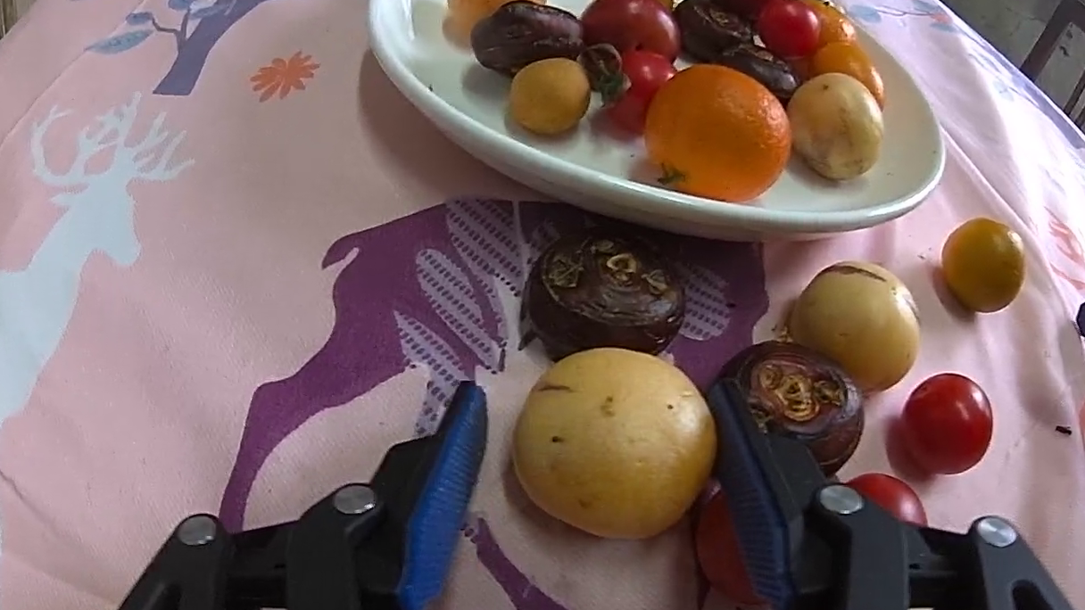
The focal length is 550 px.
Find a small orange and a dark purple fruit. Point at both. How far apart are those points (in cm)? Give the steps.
Small orange: pixel (719, 133), depth ≈ 15.2 cm
Dark purple fruit: pixel (595, 290), depth ≈ 13.6 cm
Gap in the image plane ≈ 5.6 cm
Depth gap = 15.2 - 13.6 = 1.6 cm
Straight-line distance = √(gap in the image plane² + depth gap²) = √(5.6² + 1.6²) = 5.8 cm
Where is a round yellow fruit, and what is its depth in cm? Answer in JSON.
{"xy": [615, 435], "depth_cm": 10.0}
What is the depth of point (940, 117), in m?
0.292
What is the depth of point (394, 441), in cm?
12.2
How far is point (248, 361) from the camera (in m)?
0.125
